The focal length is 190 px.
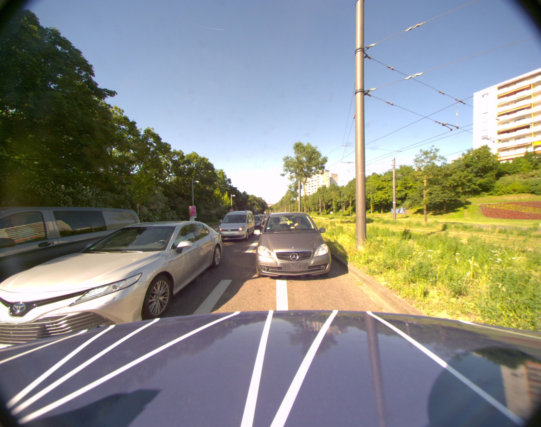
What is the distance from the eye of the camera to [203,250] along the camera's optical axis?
4.68m

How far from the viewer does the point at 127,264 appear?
3.00 metres

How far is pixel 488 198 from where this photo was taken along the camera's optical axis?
34.8 meters

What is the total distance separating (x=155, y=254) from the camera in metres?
3.46

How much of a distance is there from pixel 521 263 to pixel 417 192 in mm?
38411

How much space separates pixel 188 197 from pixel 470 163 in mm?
50929

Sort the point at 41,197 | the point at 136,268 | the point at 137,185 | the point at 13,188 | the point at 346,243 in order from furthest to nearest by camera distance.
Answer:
the point at 137,185 > the point at 41,197 > the point at 13,188 > the point at 346,243 > the point at 136,268

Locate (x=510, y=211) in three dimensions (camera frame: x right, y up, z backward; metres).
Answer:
(35.29, 0.54, -28.13)

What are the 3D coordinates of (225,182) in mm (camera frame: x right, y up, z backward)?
(-13332, 9523, -55178)

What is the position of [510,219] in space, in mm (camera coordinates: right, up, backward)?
(32411, -524, -25742)

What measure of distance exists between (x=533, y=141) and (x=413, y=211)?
160ft

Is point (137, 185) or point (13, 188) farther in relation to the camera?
point (137, 185)

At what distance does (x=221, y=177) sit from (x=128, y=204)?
35.2m

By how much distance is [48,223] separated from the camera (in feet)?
12.9

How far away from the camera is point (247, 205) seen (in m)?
73.9

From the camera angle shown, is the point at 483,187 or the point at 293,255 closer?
the point at 293,255

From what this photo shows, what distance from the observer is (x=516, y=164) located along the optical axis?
121 ft

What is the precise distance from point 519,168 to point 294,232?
5608 cm

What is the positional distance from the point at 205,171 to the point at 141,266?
2865cm

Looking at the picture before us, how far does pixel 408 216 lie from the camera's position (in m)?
39.7

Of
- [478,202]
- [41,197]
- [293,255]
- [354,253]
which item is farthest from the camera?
[478,202]

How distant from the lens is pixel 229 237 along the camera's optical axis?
410 inches

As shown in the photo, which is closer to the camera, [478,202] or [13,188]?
[13,188]
